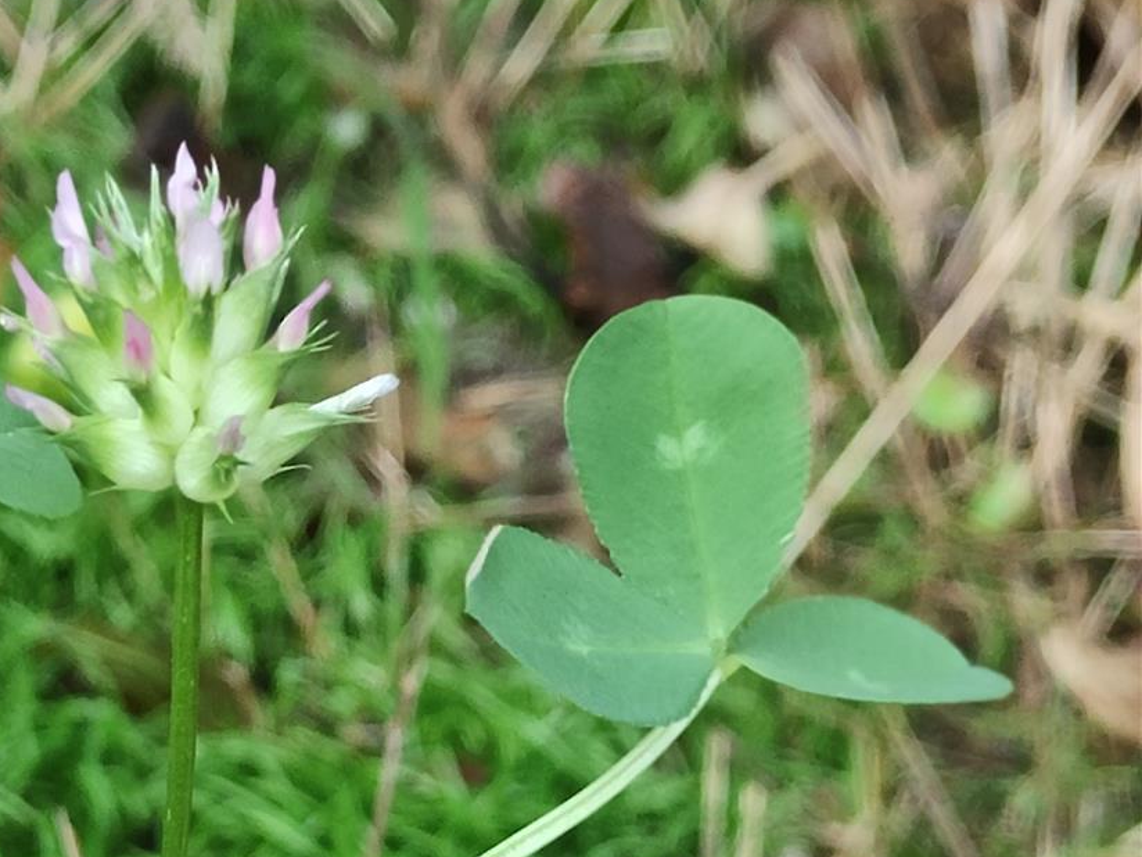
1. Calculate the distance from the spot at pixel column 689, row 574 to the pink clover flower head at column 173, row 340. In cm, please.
3
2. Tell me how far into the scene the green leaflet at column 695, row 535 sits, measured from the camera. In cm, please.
14
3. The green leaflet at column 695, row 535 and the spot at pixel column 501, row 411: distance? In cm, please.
6
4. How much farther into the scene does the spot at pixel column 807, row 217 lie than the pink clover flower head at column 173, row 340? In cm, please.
9
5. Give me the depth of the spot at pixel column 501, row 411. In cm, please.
20
